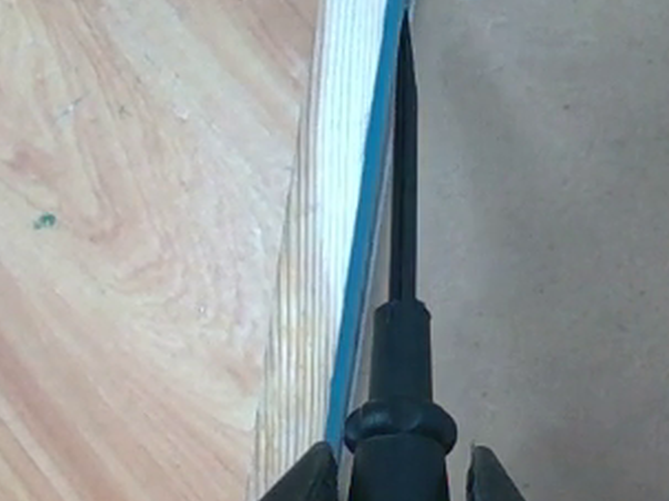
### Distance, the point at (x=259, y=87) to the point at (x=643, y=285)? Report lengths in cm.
9.6

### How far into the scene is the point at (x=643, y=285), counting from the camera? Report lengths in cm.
18.8

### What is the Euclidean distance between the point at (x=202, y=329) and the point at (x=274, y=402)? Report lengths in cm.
2.4

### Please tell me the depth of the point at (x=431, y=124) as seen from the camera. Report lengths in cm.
20.7

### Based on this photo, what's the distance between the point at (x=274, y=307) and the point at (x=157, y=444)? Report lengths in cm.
4.3

